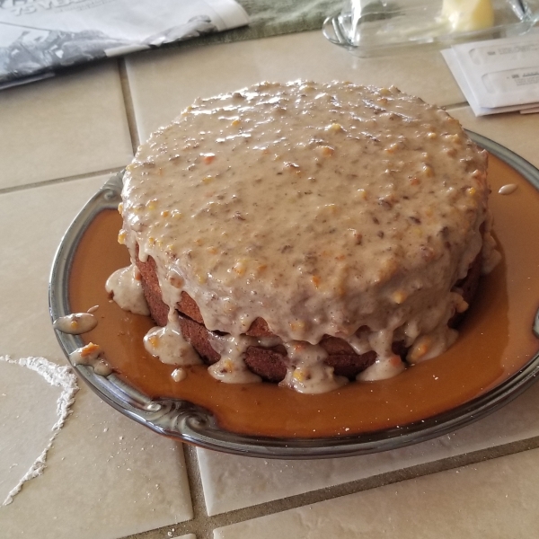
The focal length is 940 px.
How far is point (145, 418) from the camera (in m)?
0.544
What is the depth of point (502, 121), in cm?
76.9
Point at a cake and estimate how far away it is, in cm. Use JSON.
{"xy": [304, 234], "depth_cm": 55.4}
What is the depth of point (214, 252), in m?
0.555
